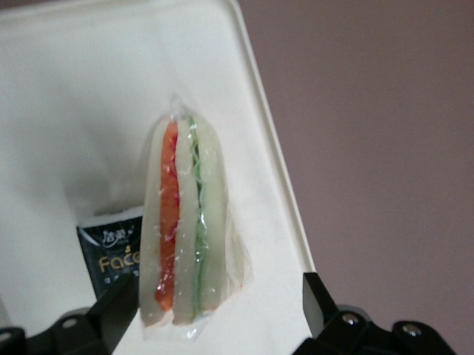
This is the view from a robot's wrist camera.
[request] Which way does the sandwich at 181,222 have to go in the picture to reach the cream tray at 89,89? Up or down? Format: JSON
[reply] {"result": "up"}
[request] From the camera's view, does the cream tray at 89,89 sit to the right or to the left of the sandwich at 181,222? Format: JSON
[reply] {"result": "left"}
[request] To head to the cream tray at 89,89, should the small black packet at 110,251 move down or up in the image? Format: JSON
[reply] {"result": "up"}
